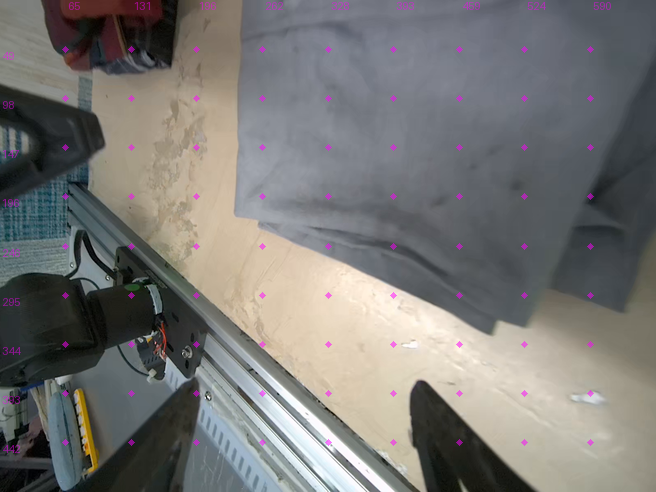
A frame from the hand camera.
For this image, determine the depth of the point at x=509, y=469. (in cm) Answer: 6.5
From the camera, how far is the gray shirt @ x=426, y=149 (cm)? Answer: 13.4
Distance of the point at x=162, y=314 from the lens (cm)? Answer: 31.4
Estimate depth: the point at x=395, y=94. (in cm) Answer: 14.0
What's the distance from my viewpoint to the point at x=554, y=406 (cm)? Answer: 14.9
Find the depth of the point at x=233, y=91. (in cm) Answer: 23.4
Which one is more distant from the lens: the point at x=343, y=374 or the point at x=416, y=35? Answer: point at x=343, y=374
